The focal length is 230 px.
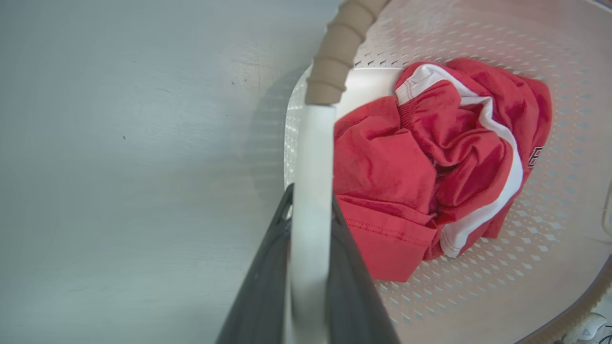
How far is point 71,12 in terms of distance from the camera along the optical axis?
0.16 m

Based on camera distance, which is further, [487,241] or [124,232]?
[487,241]

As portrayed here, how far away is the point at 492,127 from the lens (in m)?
0.18

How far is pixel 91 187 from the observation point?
18.4cm

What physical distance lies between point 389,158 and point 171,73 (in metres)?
0.19

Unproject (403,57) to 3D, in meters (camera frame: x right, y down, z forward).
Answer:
(0.079, -0.104, 0.192)

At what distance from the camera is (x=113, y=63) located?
0.574ft

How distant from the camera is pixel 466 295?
0.21 m

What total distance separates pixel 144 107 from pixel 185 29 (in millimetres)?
72

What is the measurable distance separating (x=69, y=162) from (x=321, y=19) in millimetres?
245

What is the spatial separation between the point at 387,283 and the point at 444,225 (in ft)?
0.24

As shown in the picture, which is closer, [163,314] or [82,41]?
[82,41]

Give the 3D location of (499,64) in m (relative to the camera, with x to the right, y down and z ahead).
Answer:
(0.163, -0.100, 0.192)

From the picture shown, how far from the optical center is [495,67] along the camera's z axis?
0.19 metres

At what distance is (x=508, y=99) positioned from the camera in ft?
0.59

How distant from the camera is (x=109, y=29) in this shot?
169 mm
